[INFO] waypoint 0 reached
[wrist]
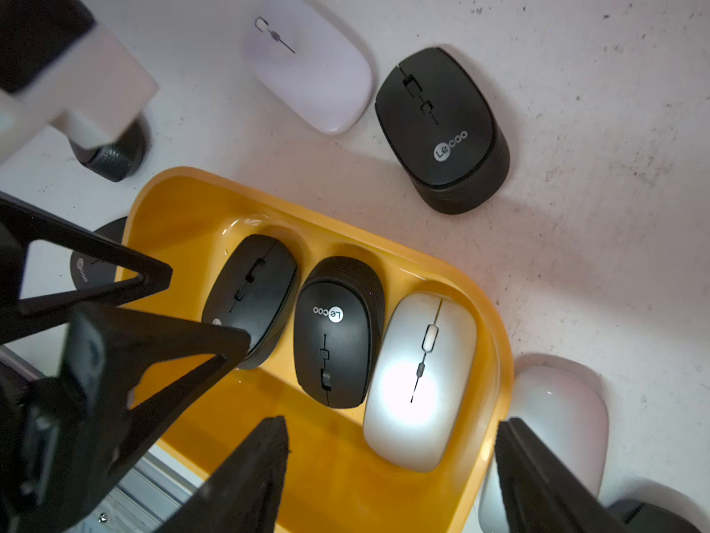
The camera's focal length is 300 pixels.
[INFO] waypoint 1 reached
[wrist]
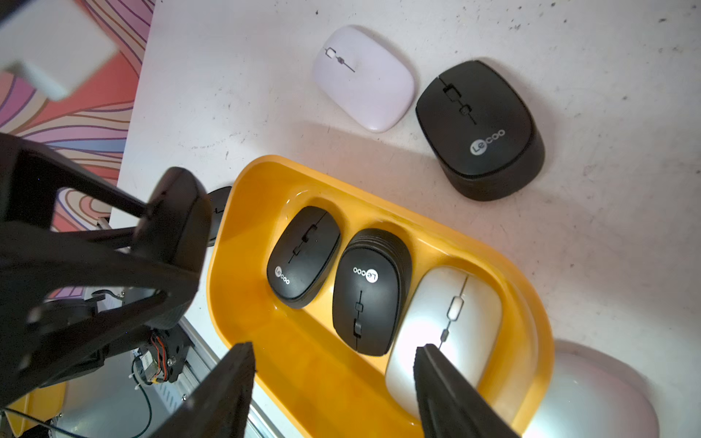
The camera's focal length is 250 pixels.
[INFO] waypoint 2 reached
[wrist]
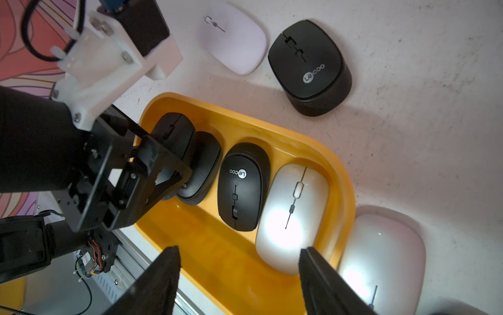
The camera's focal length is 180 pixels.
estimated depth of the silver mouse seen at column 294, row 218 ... 7.0 inches
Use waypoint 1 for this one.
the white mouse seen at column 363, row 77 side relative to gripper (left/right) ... right
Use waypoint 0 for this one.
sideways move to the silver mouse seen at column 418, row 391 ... right: 0.4 inches
